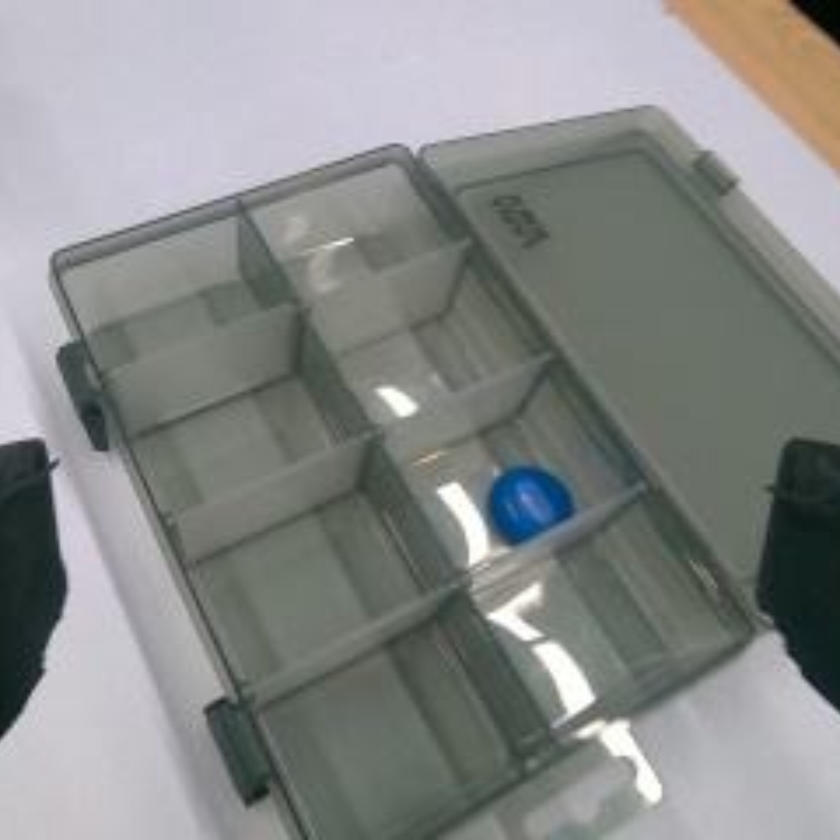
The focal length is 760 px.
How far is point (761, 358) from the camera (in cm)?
28.7
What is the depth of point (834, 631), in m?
0.076
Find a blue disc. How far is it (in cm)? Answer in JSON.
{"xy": [533, 505], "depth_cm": 24.7}
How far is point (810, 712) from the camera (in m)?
0.236
